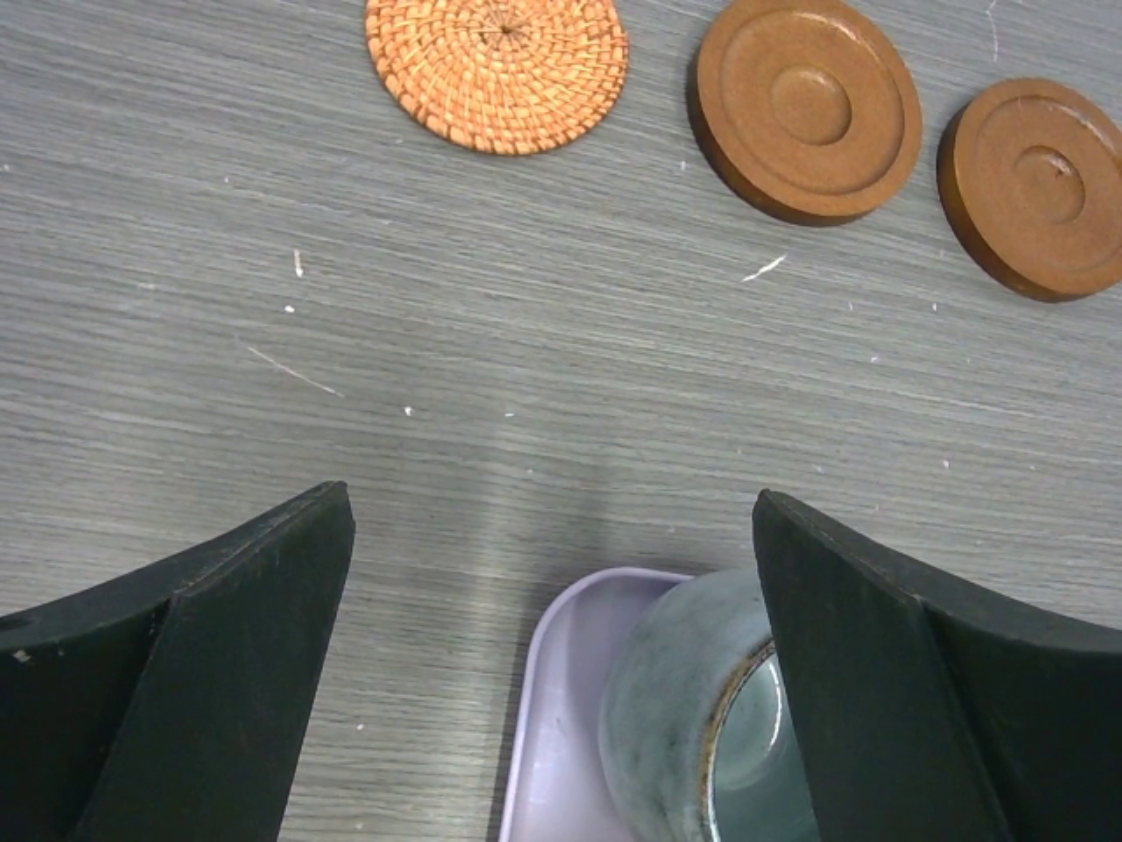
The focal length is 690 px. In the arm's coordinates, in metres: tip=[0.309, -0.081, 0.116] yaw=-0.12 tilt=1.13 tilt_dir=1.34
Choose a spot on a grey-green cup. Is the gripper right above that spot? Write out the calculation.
Grey-green cup: at (698, 749)
Going straight down, the gripper lands at: (489, 536)
Offset right in the picture ≈ 0.040 m
Offset up in the picture ≈ -0.055 m
Picture right, in the arm's axes = (cos(yaw), sin(yaw)) = (cos(-0.12), sin(-0.12)) = (0.993, -0.120)
Picture up, in the arm's axes = (-sin(yaw), cos(yaw)) = (0.120, 0.993)
Move = offset right * picture right + offset up * picture up = 0.040 * (0.993, -0.120) + (-0.055) * (0.120, 0.993) = (0.033, -0.059) m
New position = tip + move = (0.309, -0.081) + (0.033, -0.059) = (0.342, -0.140) m
Length of the move = sqrt(0.033^2 + (-0.059)^2) = 0.068 m
Lined up (within 0.02 m)? 0.068 >= 0.02, so no
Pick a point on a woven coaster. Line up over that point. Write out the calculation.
Woven coaster: at (509, 78)
Going straight down, the gripper lands at: (489, 536)
Offset right in the picture ≈ 0.000 m
Offset up in the picture ≈ 0.180 m
Picture right, in the arm's axes = (cos(yaw), sin(yaw)) = (cos(-0.12), sin(-0.12)) = (0.993, -0.120)
Picture up, in the arm's axes = (-sin(yaw), cos(yaw)) = (0.120, 0.993)
Move = offset right * picture right + offset up * picture up = 0.000 * (0.993, -0.120) + 0.180 * (0.120, 0.993) = (0.022, 0.179) m
New position = tip + move = (0.309, -0.081) + (0.022, 0.179) = (0.331, 0.098) m
Length of the move = sqrt(0.022^2 + 0.179^2) = 0.180 m
Lined up to begin with (within 0.02 m)? 0.180 >= 0.02, so no
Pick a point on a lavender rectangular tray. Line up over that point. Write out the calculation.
Lavender rectangular tray: at (558, 802)
Going straight down, the gripper lands at: (489, 536)
Offset right in the picture ≈ 0.027 m
Offset up in the picture ≈ -0.088 m
Picture right, in the arm's axes = (cos(yaw), sin(yaw)) = (cos(-0.12), sin(-0.12)) = (0.993, -0.120)
Picture up, in the arm's axes = (-sin(yaw), cos(yaw)) = (0.120, 0.993)
Move = offset right * picture right + offset up * picture up = 0.027 * (0.993, -0.120) + (-0.088) * (0.120, 0.993) = (0.016, -0.091) m
New position = tip + move = (0.309, -0.081) + (0.016, -0.091) = (0.325, -0.172) m
Length of the move = sqrt(0.016^2 + (-0.091)^2) = 0.092 m
Lined up to begin with (within 0.02 m)? 0.092 >= 0.02, so no
